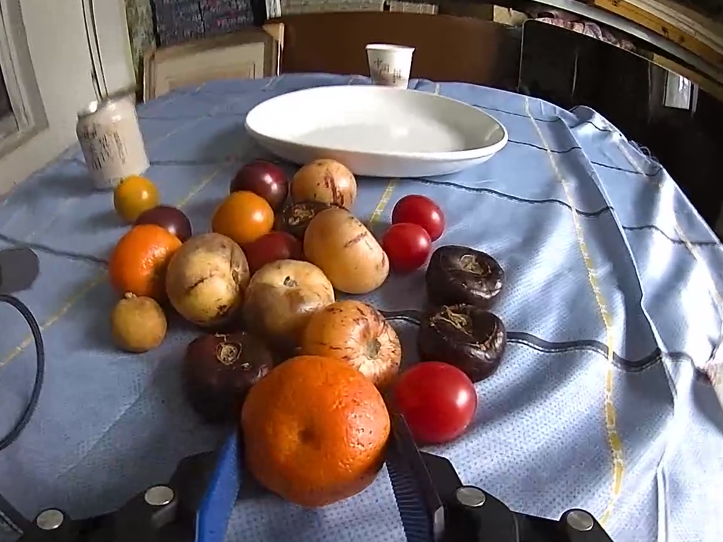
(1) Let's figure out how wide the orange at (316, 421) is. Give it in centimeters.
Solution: 4.3 cm
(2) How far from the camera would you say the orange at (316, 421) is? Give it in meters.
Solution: 0.101 m
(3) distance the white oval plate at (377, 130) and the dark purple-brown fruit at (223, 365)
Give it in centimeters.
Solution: 33.2 cm
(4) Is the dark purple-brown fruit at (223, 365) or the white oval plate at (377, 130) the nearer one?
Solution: the dark purple-brown fruit
